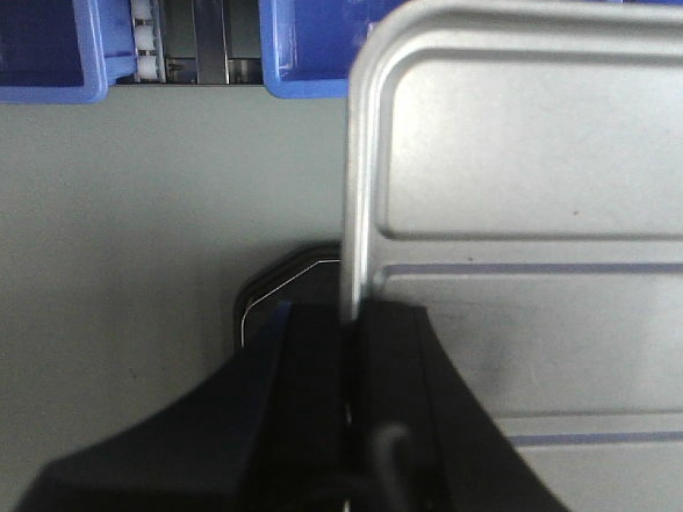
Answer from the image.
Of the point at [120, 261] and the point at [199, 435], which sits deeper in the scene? the point at [120, 261]
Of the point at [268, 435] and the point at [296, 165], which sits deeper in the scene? the point at [296, 165]
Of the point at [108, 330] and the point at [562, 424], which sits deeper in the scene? the point at [108, 330]
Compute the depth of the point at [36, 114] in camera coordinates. 87.2 cm
